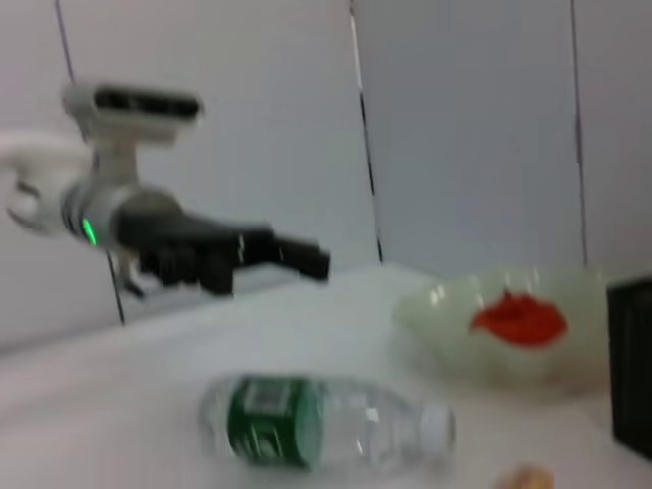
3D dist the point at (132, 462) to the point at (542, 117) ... 504 millimetres
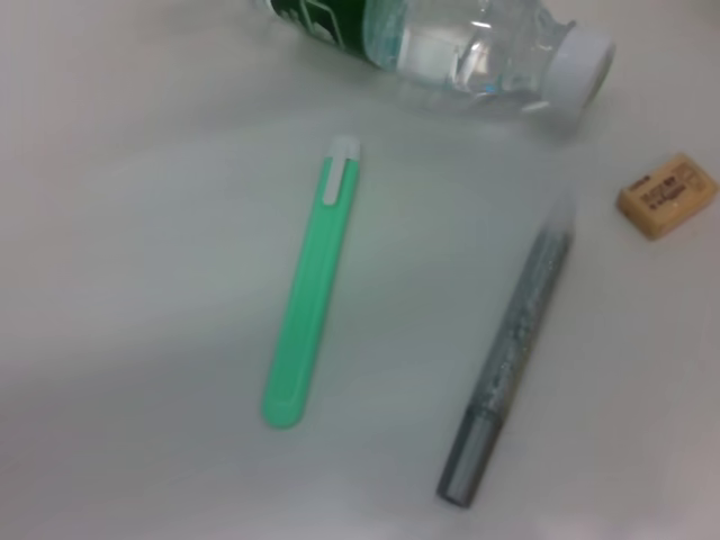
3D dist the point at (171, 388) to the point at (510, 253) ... 144 millimetres
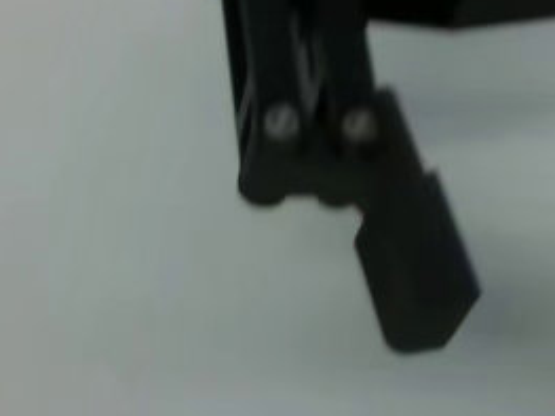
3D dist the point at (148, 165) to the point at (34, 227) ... 33 millimetres
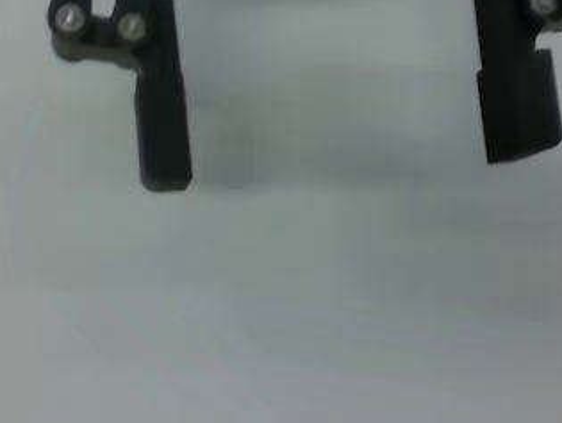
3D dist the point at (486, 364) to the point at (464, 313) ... 13 millimetres
